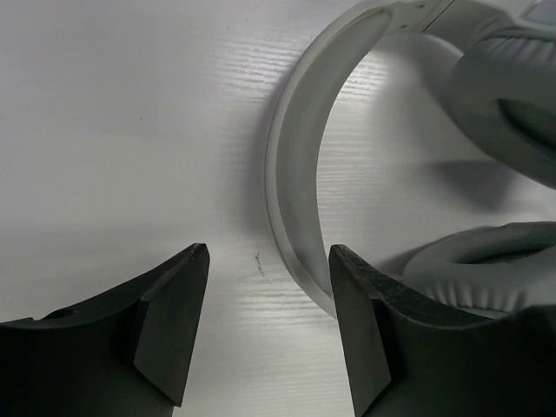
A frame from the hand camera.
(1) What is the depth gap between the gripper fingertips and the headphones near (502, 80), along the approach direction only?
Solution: Approximately 0.065 meters.
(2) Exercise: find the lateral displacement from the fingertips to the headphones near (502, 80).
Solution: 0.110 meters to the right.
